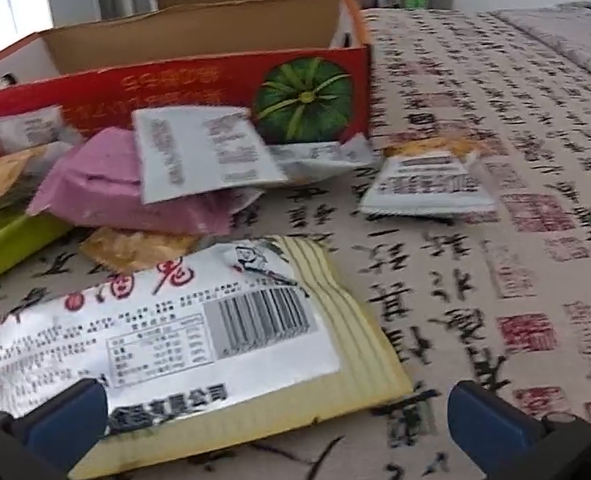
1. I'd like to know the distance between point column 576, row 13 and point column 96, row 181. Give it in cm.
Estimated: 75.5 centimeters.
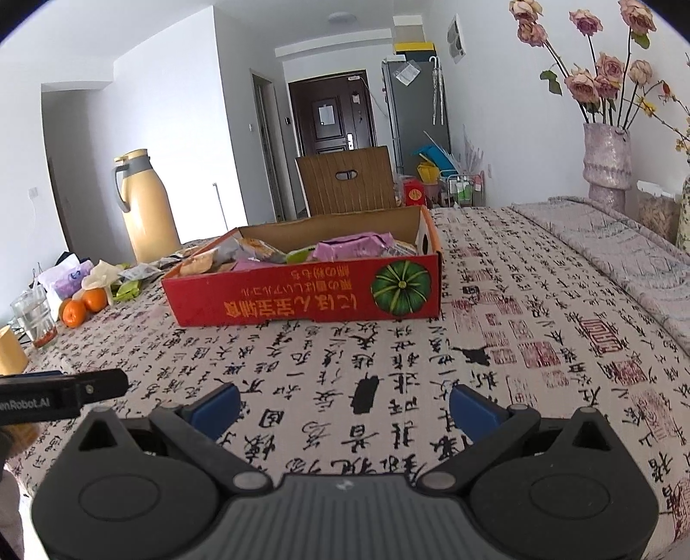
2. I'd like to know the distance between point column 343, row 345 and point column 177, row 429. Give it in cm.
Estimated: 23.0 centimeters.
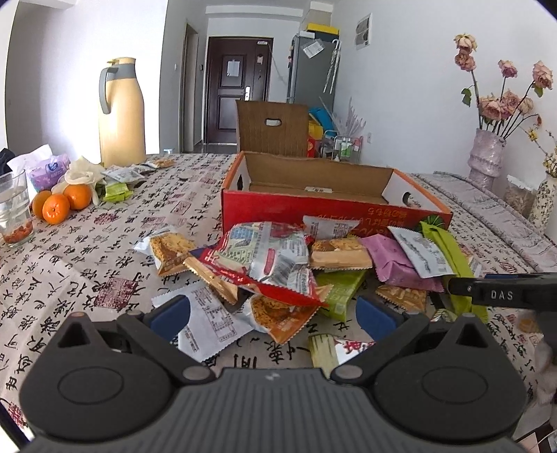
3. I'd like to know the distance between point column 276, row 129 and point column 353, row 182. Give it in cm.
Estimated: 83.8 centimeters.
